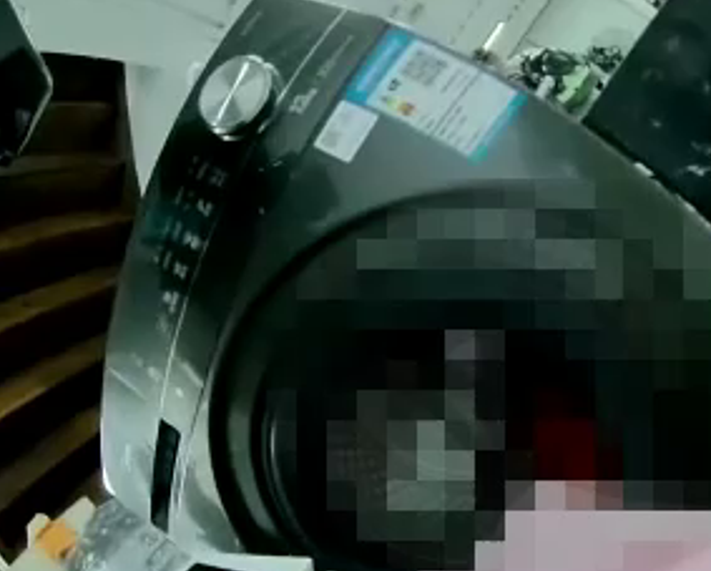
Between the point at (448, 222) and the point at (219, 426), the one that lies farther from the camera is the point at (219, 426).
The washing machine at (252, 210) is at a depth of 30.7 cm.
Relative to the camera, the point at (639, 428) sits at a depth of 23.5 cm.
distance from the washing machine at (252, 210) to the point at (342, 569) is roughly 35.1 cm
